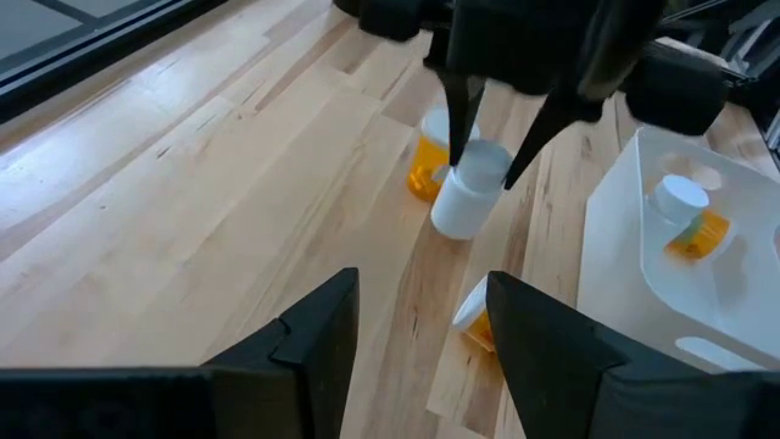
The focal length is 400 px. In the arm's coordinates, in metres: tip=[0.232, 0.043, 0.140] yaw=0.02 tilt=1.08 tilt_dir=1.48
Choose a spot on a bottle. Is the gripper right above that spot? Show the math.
Bottle: pixel (472, 188)
Spot straight below the gripper: (356, 430)
Offset right in the picture ≈ 0.060 m
Offset up in the picture ≈ 0.135 m
Picture right, in the arm's axes = (cos(yaw), sin(yaw)) = (cos(0.02), sin(0.02)) = (1.000, 0.020)
Picture up, in the arm's axes = (-sin(yaw), cos(yaw)) = (-0.020, 1.000)
Move = offset right · picture right + offset up · picture up = 0.060 · (1.000, 0.020) + 0.135 · (-0.020, 1.000) = (0.057, 0.136) m
Goal = tip + move = (0.232, 0.043) + (0.057, 0.136) = (0.289, 0.179) m
Distance to move = √(0.057² + 0.136²) = 0.147 m
Lined up (within 0.02 m)? 0.147 ≥ 0.02, so no
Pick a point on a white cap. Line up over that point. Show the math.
White cap: pixel (680, 196)
Spot straight below the gripper: (356, 430)
Offset right in the picture ≈ 0.231 m
Offset up in the picture ≈ 0.155 m
Picture right, in the arm's axes = (cos(yaw), sin(yaw)) = (cos(0.02), sin(0.02)) = (1.000, 0.020)
Picture up, in the arm's axes = (-sin(yaw), cos(yaw)) = (-0.020, 1.000)
Move = offset right · picture right + offset up · picture up = 0.231 · (1.000, 0.020) + 0.155 · (-0.020, 1.000) = (0.228, 0.160) m
Goal = tip + move = (0.232, 0.043) + (0.228, 0.160) = (0.460, 0.203) m
Distance to move = √(0.228² + 0.160²) = 0.279 m
Lined up already (within 0.02 m)? 0.279 ≥ 0.02, so no
